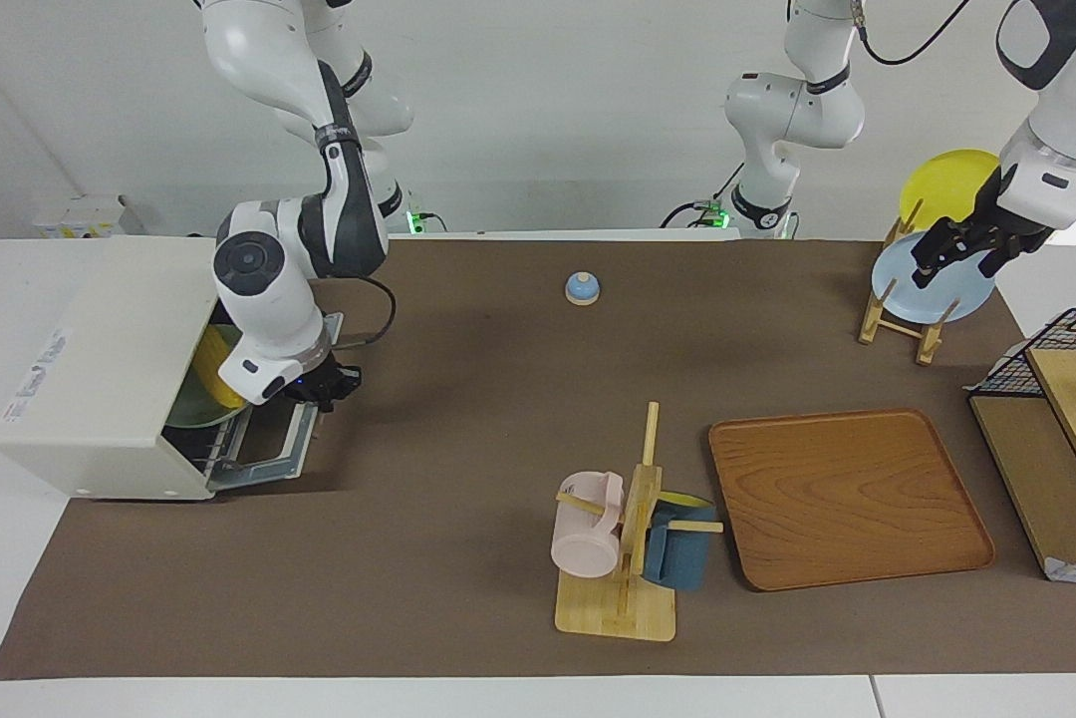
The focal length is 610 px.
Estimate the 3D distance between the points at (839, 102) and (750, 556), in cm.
78.9
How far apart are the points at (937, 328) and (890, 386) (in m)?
0.15
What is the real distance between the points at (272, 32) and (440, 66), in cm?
97.9
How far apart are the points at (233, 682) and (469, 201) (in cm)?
148.4
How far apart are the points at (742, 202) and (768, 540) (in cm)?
73.9
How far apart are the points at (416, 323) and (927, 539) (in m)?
0.89
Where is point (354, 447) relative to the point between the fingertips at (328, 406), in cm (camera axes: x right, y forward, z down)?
2.8, 3.4, 6.7
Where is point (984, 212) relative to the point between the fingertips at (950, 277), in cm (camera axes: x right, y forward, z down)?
-3.2, -10.8, -5.4
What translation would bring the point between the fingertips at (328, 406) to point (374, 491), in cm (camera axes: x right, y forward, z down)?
7.3, -0.9, 12.7
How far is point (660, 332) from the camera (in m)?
1.11
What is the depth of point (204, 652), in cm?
79.3
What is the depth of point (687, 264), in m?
1.21
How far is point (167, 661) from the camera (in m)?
0.79
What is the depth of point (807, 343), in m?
1.10
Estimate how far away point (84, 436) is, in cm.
74.5
